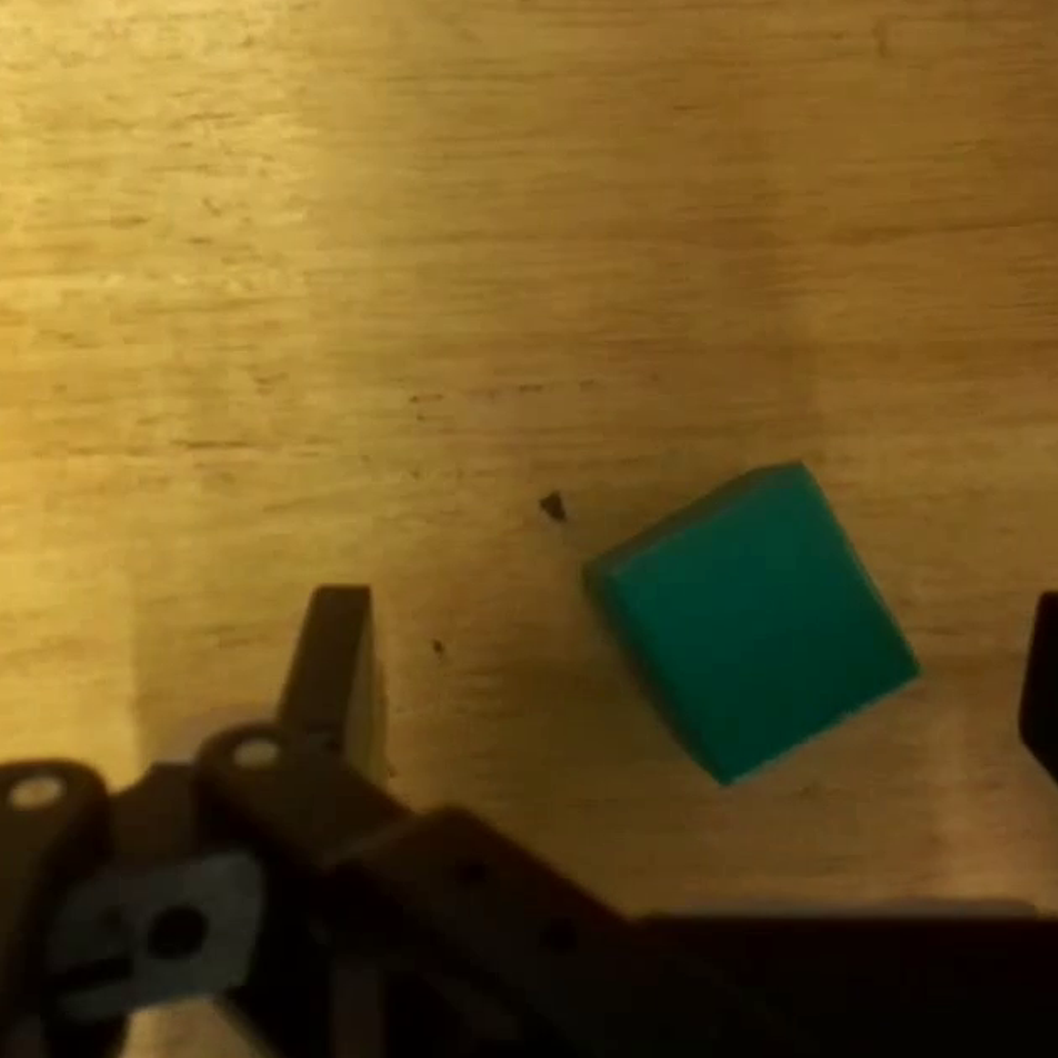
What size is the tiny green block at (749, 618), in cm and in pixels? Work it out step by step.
True size ≈ 3.5 cm
Opposite edges: (687, 508), (815, 733)
Size in the image = √((815 − 687)² + (733 − 508)²) = 259 px
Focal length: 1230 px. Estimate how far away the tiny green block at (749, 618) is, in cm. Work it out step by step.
Depth = focal length × true size ÷ size in the image = 1230 × 3.5 ÷ 259 = 16.6 cm
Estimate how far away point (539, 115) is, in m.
0.19
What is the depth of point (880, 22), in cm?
19.4
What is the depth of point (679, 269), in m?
0.19
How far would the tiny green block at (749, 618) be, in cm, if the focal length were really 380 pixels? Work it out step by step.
Depth = focal length × true size ÷ size in the image = 380 × 3.5 ÷ 259 = 5.1 cm
